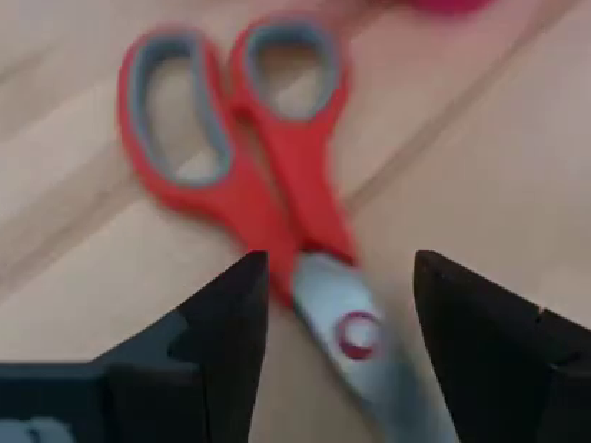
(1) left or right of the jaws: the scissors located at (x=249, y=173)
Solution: left
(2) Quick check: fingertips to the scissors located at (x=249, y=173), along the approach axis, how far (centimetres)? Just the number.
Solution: 3.0
